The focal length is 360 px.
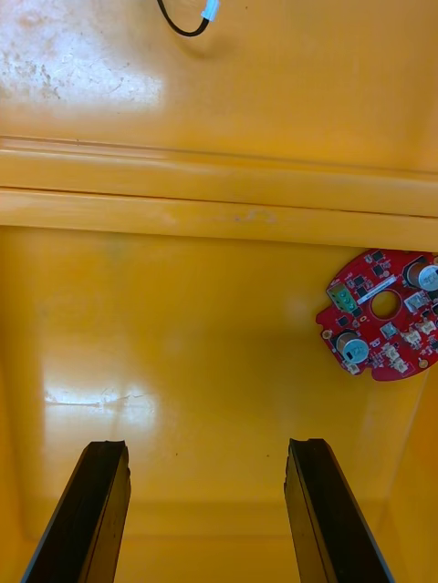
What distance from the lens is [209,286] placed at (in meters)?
0.230

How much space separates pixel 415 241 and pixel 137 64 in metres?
0.165

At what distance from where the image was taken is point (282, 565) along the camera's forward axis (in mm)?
298

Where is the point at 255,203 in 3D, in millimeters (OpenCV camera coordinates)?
(19, -33, 150)

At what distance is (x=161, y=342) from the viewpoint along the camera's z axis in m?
0.241

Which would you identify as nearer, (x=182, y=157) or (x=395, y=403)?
(x=182, y=157)

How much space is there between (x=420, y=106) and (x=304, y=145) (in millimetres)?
69

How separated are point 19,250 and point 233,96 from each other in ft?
0.505

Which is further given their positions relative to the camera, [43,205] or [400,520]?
[400,520]

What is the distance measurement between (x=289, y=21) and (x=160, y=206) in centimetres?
12.7

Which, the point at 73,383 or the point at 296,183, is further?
the point at 73,383

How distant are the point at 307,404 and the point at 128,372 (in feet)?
0.434

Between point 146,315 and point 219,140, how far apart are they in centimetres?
11.6

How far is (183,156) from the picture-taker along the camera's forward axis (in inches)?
7.78

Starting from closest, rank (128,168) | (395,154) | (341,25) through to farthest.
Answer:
1. (128,168)
2. (341,25)
3. (395,154)

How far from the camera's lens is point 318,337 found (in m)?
0.245

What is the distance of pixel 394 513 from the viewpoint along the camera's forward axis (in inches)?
11.56

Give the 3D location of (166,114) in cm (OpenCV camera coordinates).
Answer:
(-2.4, -9.3, 19.6)

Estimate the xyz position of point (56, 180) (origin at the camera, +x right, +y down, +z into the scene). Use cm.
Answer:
(-6.2, -4.1, 14.4)

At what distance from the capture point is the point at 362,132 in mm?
204

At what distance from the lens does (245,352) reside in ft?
0.808

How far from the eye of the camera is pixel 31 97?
0.190 meters

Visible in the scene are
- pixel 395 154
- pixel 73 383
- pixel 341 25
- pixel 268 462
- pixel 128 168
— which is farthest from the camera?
pixel 268 462
